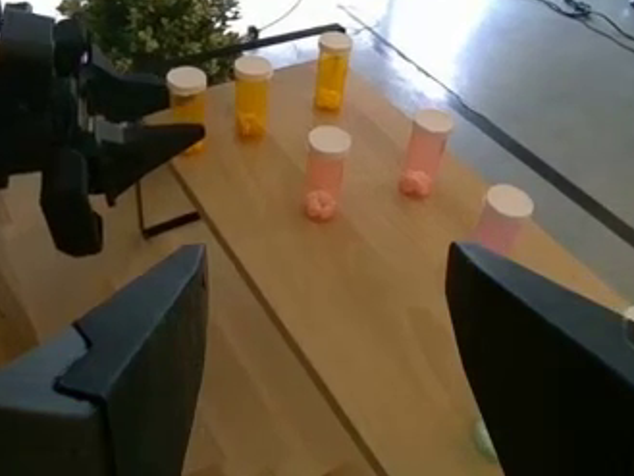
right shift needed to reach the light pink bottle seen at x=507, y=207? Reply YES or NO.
YES
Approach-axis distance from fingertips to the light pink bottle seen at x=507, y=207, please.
About 8.8 inches along the axis.
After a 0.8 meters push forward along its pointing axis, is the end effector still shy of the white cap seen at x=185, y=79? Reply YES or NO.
NO
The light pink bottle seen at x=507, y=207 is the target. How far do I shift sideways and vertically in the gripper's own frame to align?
Go 4.6 inches right and 3.6 inches down.
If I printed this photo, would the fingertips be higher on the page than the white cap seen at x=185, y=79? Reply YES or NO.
NO.
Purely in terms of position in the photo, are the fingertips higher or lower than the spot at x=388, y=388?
The fingertips are higher in the photo.
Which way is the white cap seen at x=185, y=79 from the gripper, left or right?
For the white cap seen at x=185, y=79, it's left.
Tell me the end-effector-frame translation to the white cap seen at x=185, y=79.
The gripper should go 3.0 inches left, 1.9 inches down and 13.5 inches forward.
